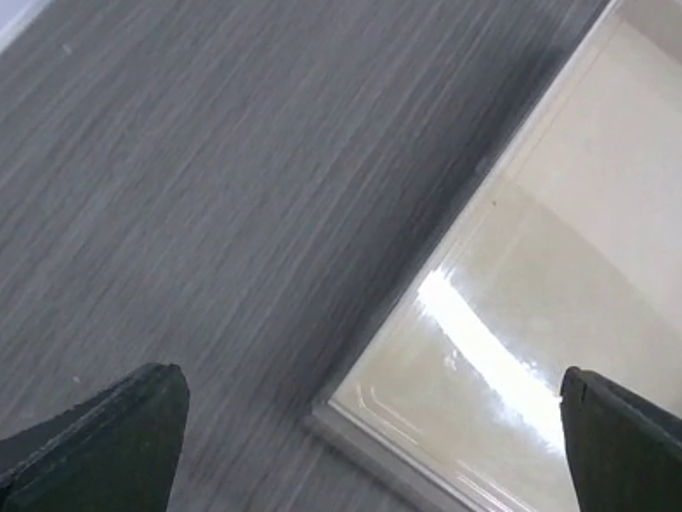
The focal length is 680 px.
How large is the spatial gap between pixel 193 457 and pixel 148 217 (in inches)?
4.01

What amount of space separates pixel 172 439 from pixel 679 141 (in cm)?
25.3

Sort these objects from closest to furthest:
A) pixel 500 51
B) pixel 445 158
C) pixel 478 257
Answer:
pixel 478 257 < pixel 445 158 < pixel 500 51

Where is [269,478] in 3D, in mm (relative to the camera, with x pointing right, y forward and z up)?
(-28, 271, -89)

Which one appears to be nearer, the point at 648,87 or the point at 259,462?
the point at 259,462

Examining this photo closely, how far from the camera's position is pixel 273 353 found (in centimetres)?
28.6

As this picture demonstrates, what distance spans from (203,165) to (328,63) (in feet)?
0.256

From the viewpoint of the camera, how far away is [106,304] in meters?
0.283

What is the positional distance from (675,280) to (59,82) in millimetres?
276

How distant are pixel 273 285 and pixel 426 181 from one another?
3.40 inches

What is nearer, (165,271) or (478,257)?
(478,257)

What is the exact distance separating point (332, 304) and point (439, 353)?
63 mm

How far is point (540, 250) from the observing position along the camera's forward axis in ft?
0.881

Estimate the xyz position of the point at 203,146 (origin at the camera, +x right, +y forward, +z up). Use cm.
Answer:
(-6.0, 30.8, 4.8)

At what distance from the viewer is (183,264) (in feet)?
0.958

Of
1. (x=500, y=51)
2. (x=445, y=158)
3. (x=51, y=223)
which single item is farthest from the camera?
(x=500, y=51)

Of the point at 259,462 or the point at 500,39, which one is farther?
the point at 500,39

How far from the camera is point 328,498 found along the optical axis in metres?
0.272

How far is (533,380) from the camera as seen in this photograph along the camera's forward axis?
25.3 cm

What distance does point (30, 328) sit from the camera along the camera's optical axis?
0.276 m

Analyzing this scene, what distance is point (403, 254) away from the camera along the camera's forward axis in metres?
0.306

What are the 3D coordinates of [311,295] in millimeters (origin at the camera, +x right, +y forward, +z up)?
(-12, 295, -17)

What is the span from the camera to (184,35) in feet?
1.057
